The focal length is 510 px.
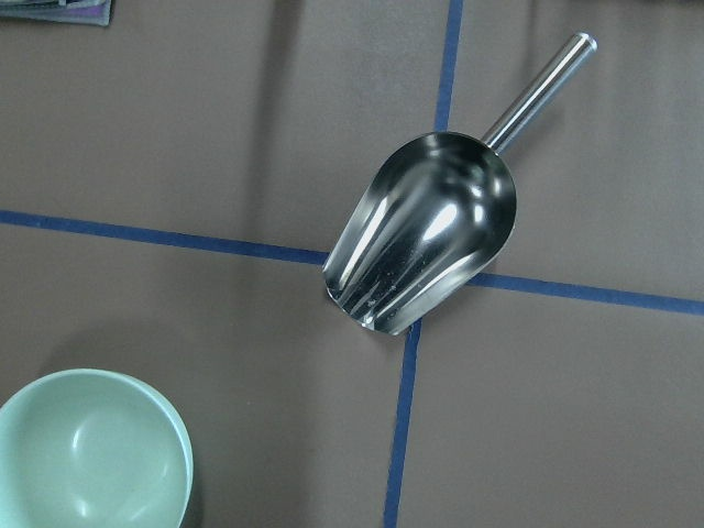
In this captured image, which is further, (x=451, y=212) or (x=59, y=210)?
(x=59, y=210)

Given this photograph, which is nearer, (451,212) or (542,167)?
(451,212)

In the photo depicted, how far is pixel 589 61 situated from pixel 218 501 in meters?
0.425

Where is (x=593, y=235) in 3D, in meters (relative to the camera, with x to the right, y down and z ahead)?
(0.176, -0.019, 0.372)

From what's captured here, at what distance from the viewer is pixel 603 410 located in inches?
14.39

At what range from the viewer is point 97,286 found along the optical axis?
379mm

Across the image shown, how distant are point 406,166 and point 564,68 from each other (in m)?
0.120

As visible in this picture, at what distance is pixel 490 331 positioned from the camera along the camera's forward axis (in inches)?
14.58

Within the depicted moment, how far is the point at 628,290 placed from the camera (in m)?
0.370

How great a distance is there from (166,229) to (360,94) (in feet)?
0.581

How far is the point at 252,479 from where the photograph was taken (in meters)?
0.369

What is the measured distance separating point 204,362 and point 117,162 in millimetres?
164

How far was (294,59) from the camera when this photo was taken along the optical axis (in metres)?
0.385

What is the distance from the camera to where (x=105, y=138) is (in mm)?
385

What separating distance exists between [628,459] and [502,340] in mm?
123

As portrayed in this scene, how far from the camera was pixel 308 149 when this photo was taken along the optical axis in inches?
15.00

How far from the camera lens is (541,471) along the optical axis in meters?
0.364

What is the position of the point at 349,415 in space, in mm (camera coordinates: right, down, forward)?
(-3, 111, 369)

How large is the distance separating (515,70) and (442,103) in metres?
0.060

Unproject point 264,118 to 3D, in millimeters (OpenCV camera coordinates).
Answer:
(-67, -109, 383)
